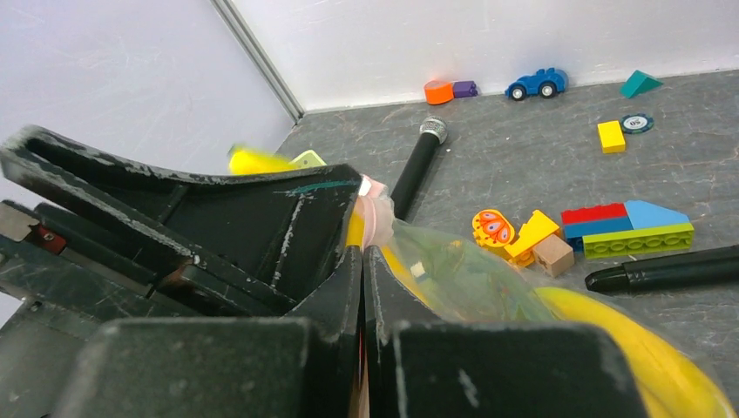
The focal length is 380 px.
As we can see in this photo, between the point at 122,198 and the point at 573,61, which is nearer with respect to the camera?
the point at 122,198

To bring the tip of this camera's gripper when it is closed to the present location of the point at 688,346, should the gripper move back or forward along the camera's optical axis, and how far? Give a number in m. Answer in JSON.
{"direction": "forward", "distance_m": 0.183}

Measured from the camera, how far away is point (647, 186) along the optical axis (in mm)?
447

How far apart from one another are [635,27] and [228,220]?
660mm

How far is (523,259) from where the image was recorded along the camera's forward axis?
0.437m

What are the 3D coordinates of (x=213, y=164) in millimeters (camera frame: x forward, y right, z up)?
(879, -362, 108)

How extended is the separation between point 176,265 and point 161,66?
2.677ft

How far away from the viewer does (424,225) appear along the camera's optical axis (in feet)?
1.836

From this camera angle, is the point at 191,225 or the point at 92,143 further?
the point at 92,143

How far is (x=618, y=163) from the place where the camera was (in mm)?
486

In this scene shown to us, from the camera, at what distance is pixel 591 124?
1.799ft

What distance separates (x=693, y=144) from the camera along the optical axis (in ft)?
1.503

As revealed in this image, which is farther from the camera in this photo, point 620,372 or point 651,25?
point 651,25

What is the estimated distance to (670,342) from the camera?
339 millimetres

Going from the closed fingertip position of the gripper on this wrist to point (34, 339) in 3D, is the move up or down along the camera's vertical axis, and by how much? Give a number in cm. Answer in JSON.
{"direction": "down", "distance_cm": 1.8}

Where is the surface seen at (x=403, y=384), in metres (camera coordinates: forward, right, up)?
(0.031, 0.003, -0.014)

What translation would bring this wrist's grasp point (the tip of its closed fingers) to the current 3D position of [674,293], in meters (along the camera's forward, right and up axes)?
(0.213, 0.300, -0.064)

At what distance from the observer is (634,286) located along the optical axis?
36.2 cm

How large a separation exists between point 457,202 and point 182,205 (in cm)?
48.3

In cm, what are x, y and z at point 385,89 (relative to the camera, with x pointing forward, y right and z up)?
(85.2, 4.1, 27.4)

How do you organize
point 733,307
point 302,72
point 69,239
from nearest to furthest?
point 69,239 < point 733,307 < point 302,72

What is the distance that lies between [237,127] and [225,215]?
0.864 metres

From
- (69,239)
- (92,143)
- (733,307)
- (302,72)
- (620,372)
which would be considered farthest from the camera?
(302,72)

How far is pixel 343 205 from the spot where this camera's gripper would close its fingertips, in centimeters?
2.5

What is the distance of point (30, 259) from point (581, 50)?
71.6 centimetres

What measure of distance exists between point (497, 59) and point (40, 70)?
77.8 cm

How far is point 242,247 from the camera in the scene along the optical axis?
0.128 metres
